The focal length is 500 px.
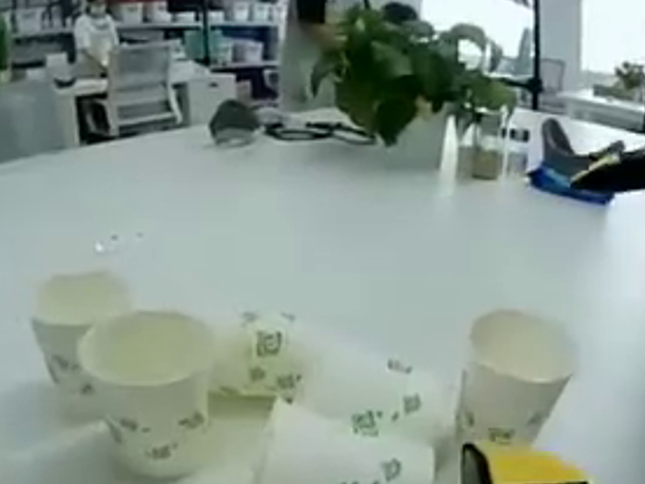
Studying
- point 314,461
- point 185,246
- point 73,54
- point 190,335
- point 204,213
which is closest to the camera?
point 314,461

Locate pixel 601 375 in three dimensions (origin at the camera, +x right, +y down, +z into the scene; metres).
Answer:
(0.246, 0.112, 0.367)

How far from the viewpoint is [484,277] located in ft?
1.744

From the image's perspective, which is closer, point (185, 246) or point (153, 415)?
point (153, 415)

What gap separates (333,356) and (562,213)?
0.602 metres

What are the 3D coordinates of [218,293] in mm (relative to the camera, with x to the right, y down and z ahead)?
(-101, 51, 475)

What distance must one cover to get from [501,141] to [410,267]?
0.469 meters

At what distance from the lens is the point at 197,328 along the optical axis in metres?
0.269

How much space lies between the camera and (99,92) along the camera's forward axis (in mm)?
2781

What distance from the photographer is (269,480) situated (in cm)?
20.6

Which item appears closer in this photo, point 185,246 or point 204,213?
point 185,246

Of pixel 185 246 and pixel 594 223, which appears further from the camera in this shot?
pixel 594 223

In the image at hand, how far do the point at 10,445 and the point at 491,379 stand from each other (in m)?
0.299

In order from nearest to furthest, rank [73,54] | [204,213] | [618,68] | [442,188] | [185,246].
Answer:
[185,246], [204,213], [442,188], [618,68], [73,54]

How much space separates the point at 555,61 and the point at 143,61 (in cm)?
377.1

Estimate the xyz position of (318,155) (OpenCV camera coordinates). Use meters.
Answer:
(-0.005, -0.176, 1.010)

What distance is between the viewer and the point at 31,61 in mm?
4199

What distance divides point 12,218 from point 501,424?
2.272 ft

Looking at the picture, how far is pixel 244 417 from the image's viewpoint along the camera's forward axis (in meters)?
0.318

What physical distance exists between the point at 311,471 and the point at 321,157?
82.9 centimetres

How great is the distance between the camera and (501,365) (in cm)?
28.7

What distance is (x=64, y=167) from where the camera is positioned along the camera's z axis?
2.994ft

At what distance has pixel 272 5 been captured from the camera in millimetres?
6114
